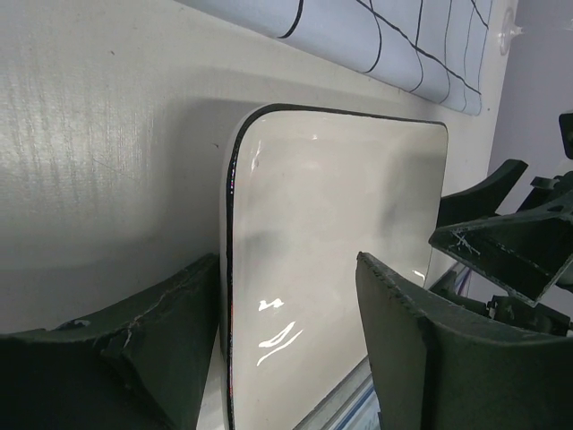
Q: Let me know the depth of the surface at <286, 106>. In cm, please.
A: 16.1 centimeters
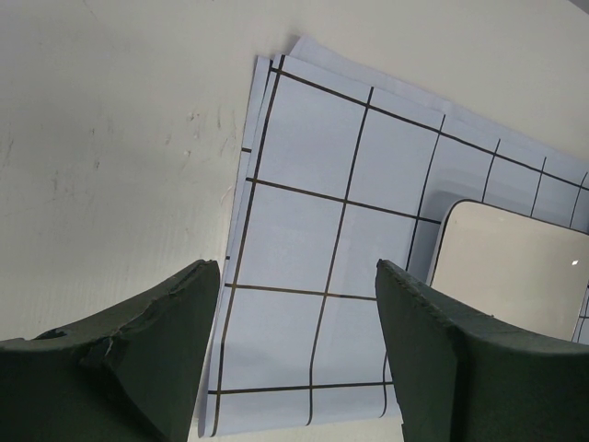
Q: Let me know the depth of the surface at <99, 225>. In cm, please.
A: 23.6 centimeters
